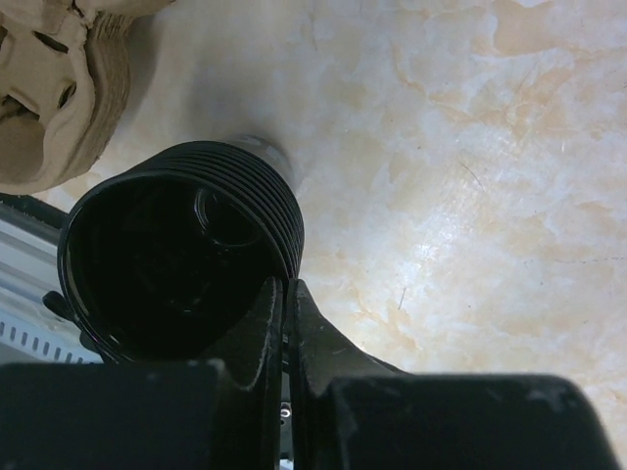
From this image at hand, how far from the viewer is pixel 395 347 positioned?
0.34 m

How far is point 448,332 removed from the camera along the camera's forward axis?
33.3 centimetres

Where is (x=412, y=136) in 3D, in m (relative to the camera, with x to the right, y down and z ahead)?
(0.062, -0.062, 0.269)

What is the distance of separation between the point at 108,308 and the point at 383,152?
187 mm

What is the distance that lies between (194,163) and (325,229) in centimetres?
15.3

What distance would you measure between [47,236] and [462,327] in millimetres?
334

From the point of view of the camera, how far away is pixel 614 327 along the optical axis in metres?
0.32

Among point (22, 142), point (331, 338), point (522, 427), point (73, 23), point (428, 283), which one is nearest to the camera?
point (522, 427)

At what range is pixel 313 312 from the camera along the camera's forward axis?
0.11m

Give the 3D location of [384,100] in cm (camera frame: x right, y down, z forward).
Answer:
(4.3, -8.2, 26.0)

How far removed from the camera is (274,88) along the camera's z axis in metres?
0.26

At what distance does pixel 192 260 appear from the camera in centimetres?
21.1

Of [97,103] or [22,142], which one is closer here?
[97,103]

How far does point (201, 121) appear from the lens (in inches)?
10.73

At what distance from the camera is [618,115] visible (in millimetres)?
256

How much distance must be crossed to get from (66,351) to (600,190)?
43.6 centimetres

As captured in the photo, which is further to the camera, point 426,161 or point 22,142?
point 426,161

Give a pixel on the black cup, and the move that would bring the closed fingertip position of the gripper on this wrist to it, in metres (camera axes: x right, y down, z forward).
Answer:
[177, 265], offset (-0.057, -0.004, 0.054)
